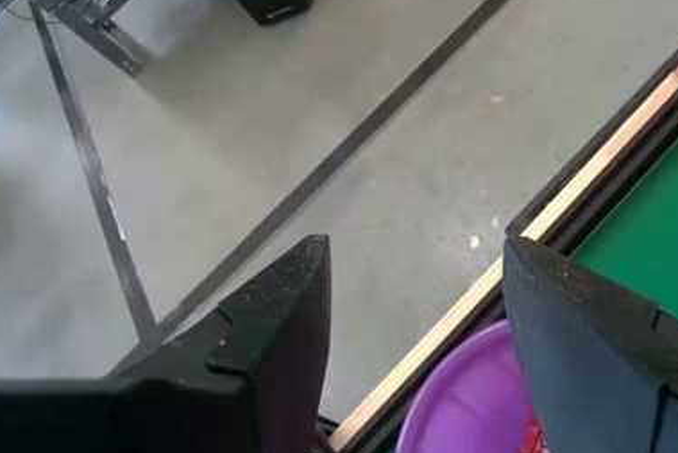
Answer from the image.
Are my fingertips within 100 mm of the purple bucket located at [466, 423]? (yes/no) No.
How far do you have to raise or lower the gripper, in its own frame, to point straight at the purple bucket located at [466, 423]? Down: 187 mm.
